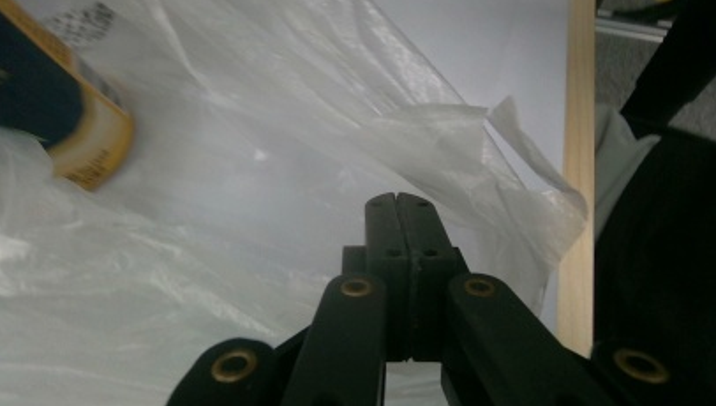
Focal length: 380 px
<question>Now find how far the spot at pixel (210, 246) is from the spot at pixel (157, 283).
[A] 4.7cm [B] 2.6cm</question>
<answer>[B]</answer>
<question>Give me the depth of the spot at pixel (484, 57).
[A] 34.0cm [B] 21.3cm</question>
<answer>[B]</answer>
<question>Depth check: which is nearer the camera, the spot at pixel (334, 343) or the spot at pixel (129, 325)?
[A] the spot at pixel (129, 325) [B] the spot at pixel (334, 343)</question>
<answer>[B]</answer>
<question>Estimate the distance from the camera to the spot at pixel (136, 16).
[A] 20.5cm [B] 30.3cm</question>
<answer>[A]</answer>
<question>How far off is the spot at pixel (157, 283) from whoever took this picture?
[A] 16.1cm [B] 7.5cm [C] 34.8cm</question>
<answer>[A]</answer>
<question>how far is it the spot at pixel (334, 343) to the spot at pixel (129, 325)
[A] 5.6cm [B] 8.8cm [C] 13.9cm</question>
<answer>[C]</answer>
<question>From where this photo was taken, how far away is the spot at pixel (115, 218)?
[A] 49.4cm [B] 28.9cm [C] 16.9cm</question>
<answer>[C]</answer>
